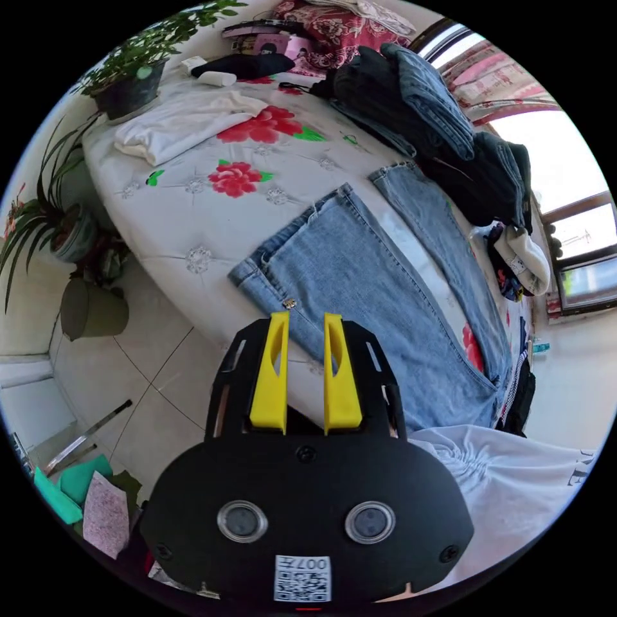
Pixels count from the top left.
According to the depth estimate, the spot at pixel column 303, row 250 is 0.235 meters from the camera.
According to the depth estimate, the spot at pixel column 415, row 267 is 0.317 meters from the camera.
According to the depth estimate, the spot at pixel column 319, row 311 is 0.228 meters from the camera.
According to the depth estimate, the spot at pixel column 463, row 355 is 0.339 meters from the camera.
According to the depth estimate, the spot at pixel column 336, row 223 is 0.258 meters from the camera.
